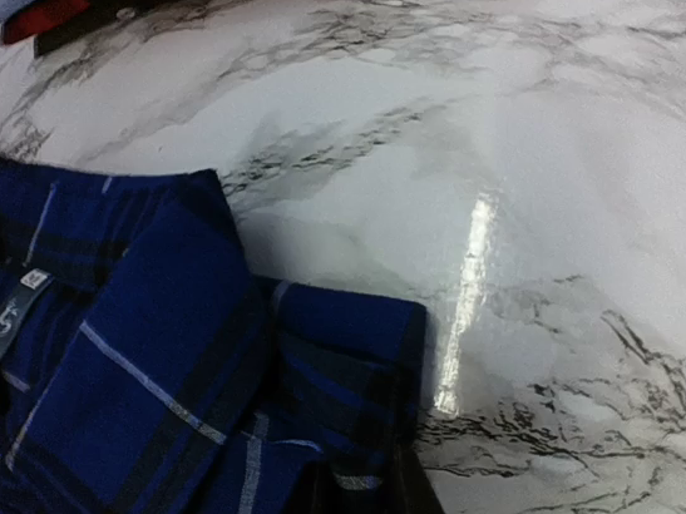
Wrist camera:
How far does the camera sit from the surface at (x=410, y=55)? It's about 0.148 m away.
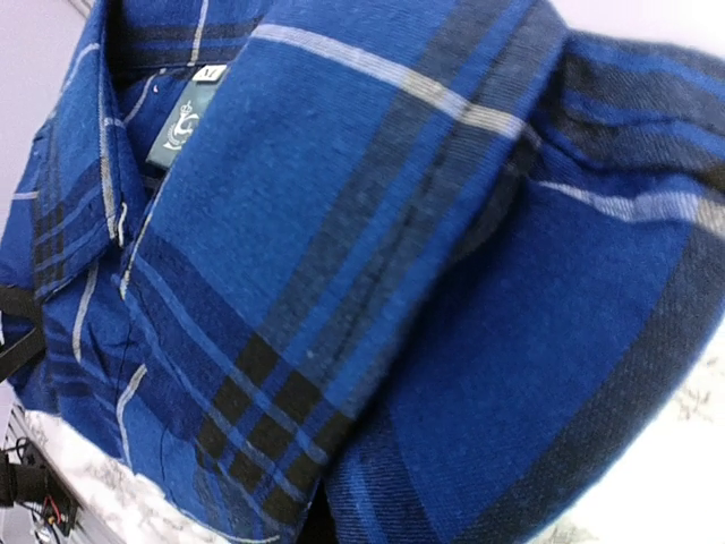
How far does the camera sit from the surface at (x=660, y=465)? It's about 0.202 m away.
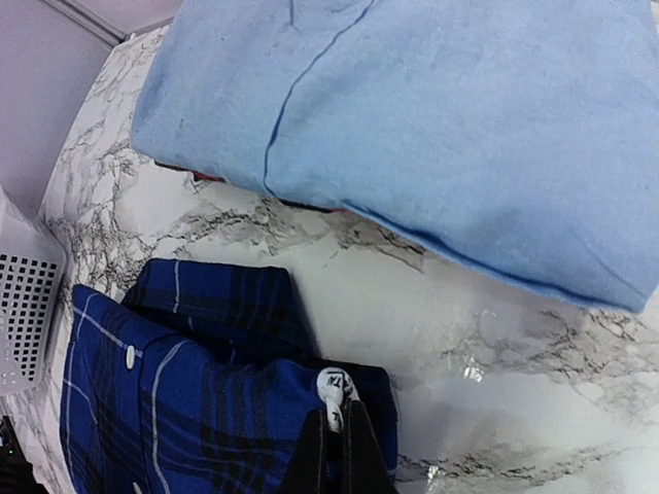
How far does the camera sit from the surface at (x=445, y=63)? It's about 0.101 m away.
